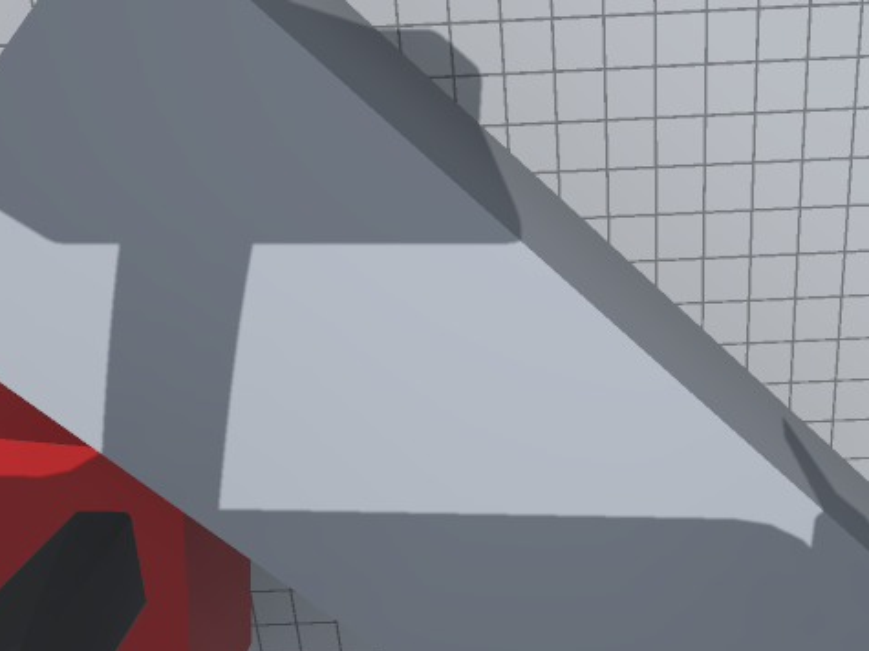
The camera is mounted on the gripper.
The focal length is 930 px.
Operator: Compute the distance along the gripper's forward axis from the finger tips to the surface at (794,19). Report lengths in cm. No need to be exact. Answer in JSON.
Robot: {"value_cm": 6}
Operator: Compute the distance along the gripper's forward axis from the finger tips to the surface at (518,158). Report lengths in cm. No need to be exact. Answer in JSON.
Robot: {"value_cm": 6}
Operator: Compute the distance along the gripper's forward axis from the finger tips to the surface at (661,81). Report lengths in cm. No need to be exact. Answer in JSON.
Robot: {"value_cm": 6}
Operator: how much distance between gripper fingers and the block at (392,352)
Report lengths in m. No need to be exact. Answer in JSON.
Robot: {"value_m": 0.03}
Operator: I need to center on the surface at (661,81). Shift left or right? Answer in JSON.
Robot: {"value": "right"}
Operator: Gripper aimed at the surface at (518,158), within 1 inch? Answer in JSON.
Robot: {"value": false}
